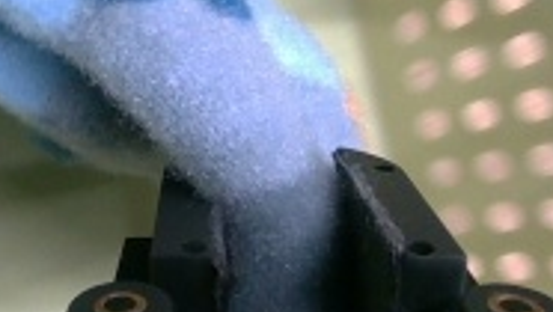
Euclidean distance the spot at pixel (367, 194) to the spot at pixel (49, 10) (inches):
1.9
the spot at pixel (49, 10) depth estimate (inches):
3.2
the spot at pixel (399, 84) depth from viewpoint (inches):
8.0
